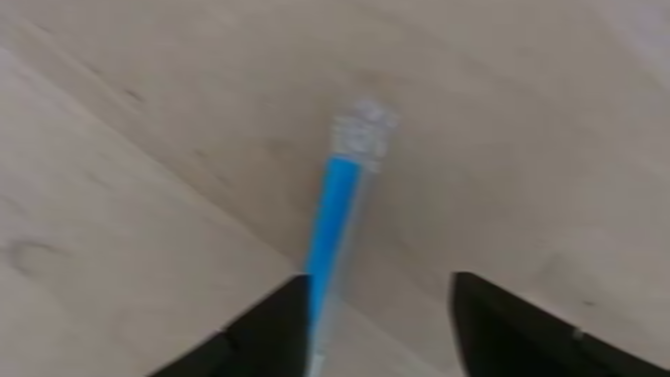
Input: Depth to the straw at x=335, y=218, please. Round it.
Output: I'd say 11 centimetres.
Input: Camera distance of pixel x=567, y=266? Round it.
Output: About 12 centimetres from the camera.
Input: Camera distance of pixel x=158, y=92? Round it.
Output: Pixel x=158, y=92 sits about 11 centimetres away.
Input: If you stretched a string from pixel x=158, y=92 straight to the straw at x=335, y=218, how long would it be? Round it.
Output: About 5 centimetres, straight-line.
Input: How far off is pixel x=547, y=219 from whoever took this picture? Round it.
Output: Approximately 12 centimetres.
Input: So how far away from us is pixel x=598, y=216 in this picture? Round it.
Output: It's 12 centimetres away.
